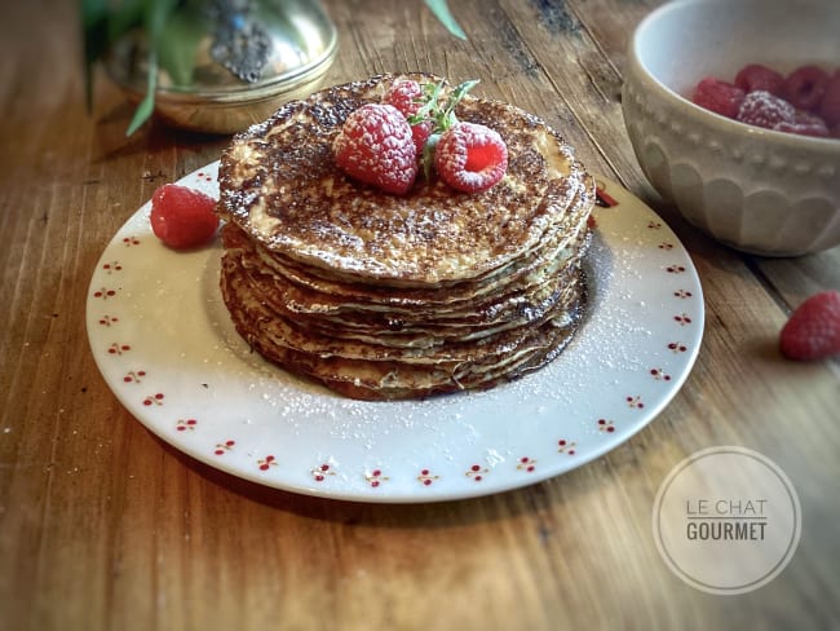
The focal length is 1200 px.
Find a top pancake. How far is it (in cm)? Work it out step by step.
Pixel: (390, 224)
Opposite edges: (220, 188), (571, 203)
Size in the image = sqrt((571 - 220)**2 + (203 - 188)**2) = 351 px
True size ~ 13.4 cm
Distance from the camera = focal length * true size / size in the image = 1200 * 13.4 / 351 = 45.8 cm
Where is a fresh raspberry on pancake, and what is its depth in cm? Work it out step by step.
Pixel: (378, 148)
Opposite edges: (353, 111), (406, 192)
Size in the image = sqrt((406 - 353)**2 + (192 - 111)**2) = 97 px
True size ~ 3.6 cm
Distance from the camera = focal length * true size / size in the image = 1200 * 3.6 / 97 = 44.5 cm
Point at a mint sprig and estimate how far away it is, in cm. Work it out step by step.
Pixel: (437, 117)
Opposite edges: (423, 172), (445, 82)
Size in the image = sqrt((445 - 423)**2 + (172 - 82)**2) = 93 px
True size ~ 3.7 cm
Distance from the camera = focal length * true size / size in the image = 1200 * 3.7 / 93 = 47.7 cm
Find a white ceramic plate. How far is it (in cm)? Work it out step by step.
Pixel: (412, 437)
Opposite edges: (107, 380), (686, 370)
Size in the image = sqrt((686 - 107)**2 + (380 - 370)**2) = 579 px
True size ~ 21.0 cm
Distance from the camera = focal length * true size / size in the image = 1200 * 21.0 / 579 = 43.5 cm
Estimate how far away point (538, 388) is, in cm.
43.7
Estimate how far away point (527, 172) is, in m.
0.474
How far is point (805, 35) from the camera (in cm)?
56.1
